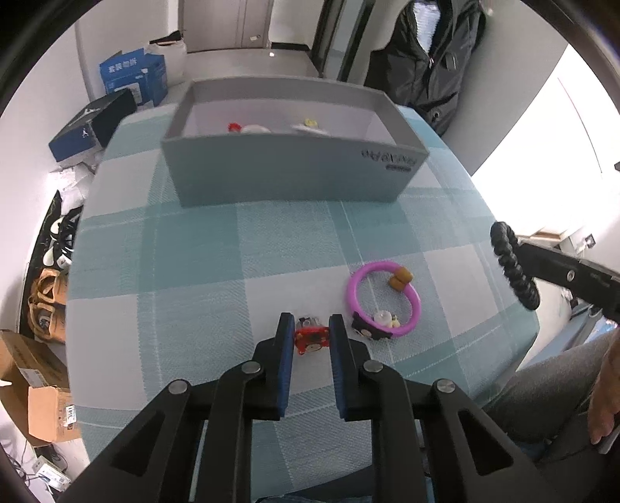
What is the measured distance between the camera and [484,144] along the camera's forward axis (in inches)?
13.55

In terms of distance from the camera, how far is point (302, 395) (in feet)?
0.403

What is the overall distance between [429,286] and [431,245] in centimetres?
4.0

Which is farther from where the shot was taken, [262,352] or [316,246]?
[316,246]

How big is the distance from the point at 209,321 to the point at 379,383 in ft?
0.339

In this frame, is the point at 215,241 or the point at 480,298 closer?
the point at 215,241

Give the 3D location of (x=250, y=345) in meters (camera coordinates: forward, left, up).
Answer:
(0.130, 0.034, -0.047)

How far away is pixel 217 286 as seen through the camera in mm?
140

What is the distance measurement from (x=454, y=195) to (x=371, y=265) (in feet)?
0.530

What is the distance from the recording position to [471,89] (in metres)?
0.322

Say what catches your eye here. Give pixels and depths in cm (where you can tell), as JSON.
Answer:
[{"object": "small red charm", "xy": [311, 337], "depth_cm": 11.7}, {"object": "pink ring bracelet", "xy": [384, 297]}, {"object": "grey open box", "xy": [295, 170], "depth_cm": 15.0}]

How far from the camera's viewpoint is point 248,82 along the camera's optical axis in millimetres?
157

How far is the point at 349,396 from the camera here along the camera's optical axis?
0.068 meters

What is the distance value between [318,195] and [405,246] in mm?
81

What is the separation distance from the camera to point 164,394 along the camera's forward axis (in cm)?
5.8

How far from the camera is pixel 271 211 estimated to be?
17.2 centimetres

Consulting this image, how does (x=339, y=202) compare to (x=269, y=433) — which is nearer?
(x=269, y=433)

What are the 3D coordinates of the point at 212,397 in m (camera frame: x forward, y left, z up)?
(0.067, 0.033, -0.045)
